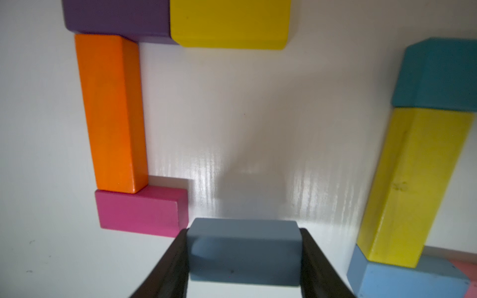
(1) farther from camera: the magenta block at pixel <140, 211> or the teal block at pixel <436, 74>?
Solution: the magenta block
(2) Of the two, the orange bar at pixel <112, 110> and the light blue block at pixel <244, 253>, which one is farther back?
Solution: the orange bar
